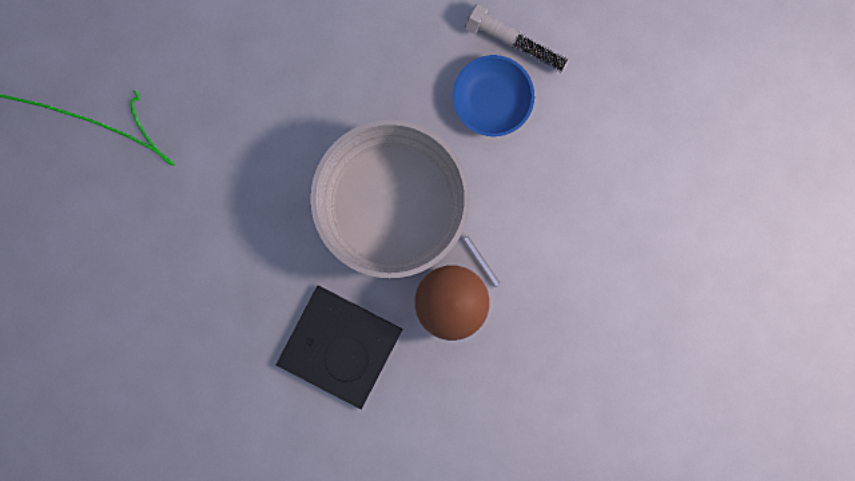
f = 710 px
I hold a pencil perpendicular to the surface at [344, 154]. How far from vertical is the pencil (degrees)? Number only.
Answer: 81
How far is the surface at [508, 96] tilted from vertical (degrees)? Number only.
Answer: 88
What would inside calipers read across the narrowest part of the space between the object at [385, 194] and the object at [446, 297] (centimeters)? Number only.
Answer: 0.5
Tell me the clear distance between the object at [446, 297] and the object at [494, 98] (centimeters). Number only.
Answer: 12.2
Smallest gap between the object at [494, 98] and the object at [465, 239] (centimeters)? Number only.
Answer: 9.3
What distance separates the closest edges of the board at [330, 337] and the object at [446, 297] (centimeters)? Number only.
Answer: 2.4
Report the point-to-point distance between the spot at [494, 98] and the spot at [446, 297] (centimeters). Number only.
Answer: 19.9
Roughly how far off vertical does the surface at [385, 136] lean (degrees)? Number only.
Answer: 11
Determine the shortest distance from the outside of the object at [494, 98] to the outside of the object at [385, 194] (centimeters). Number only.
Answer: 3.5
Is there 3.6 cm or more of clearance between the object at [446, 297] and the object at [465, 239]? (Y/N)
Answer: N
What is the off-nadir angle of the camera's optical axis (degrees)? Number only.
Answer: 2
